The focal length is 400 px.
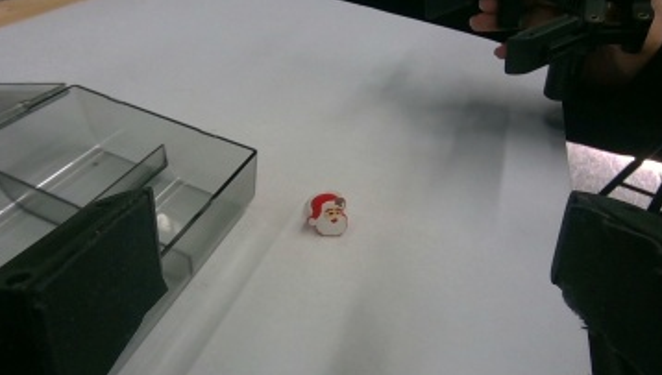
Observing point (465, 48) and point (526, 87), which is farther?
point (465, 48)

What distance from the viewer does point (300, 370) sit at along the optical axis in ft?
0.576

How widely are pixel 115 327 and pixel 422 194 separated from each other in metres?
0.227

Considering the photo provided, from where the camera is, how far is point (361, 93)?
361mm

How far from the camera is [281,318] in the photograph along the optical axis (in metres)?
0.192

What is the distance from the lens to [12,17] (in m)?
0.372

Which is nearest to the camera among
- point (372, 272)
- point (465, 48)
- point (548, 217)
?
point (372, 272)

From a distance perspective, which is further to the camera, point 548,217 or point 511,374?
point 548,217

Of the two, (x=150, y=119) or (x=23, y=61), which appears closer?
(x=150, y=119)

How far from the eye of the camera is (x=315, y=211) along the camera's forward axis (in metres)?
0.223

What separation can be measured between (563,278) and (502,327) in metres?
0.139

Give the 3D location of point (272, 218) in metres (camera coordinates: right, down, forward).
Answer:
(-0.035, 0.019, 0.237)

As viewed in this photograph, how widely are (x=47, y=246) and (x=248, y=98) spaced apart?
280mm

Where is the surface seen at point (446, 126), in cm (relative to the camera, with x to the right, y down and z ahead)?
(9.6, -5.1, 34.0)

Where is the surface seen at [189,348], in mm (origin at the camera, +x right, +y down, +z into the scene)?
(-63, 71, 175)

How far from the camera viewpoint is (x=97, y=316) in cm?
6.4

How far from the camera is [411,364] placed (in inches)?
7.30

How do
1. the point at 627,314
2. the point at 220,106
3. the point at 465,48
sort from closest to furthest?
the point at 627,314 < the point at 220,106 < the point at 465,48

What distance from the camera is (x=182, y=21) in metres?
0.416

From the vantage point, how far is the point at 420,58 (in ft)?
1.418

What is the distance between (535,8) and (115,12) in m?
0.395

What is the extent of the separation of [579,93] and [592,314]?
1.027 feet

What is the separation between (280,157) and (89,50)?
21.6cm
